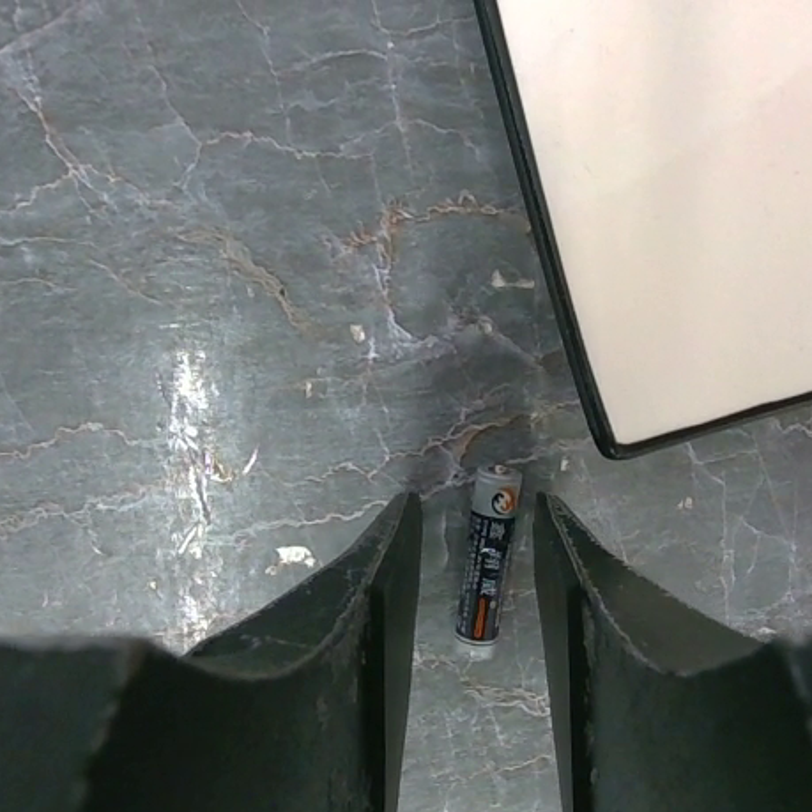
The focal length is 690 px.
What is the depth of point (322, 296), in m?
0.14
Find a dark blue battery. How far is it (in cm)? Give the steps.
Location: (485, 581)
Endpoints: (474, 642), (499, 465)
Size in pixels = √((499 - 474)² + (642 - 465)²) = 179 px
Real size ≈ 3.9 cm
Distance = focal length × real size / size in pixels = 690 × 3.9 / 179 = 15.0 cm
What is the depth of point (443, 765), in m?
0.17
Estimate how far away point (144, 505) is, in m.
0.15
